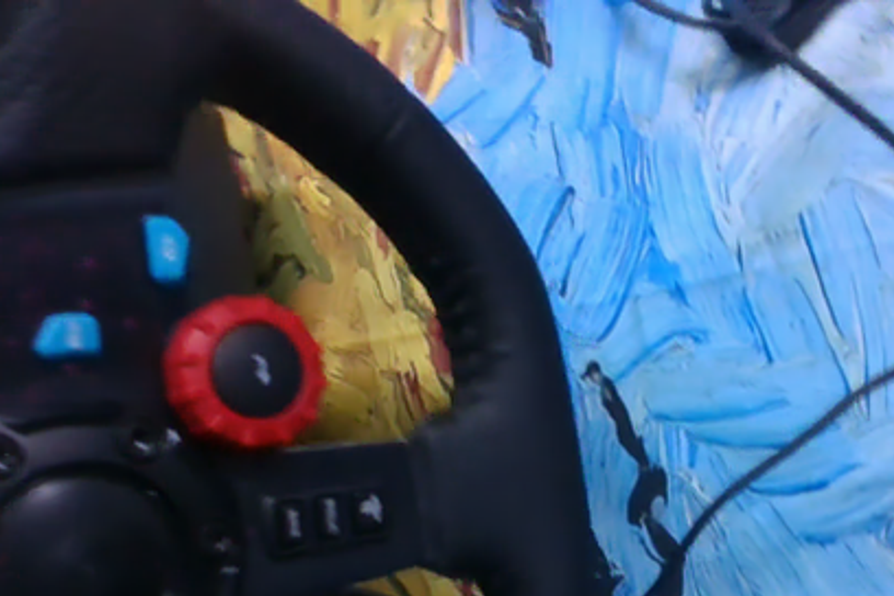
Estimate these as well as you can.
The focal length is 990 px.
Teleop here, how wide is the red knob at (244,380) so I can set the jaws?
Approx. 0.036 metres.
